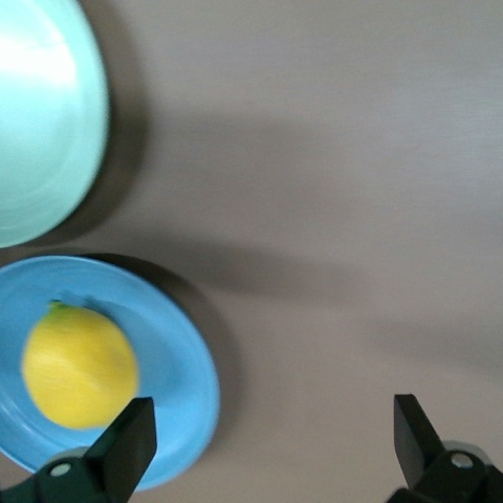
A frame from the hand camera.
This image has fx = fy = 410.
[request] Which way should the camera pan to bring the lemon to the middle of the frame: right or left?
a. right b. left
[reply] b
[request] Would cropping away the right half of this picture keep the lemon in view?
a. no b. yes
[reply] b
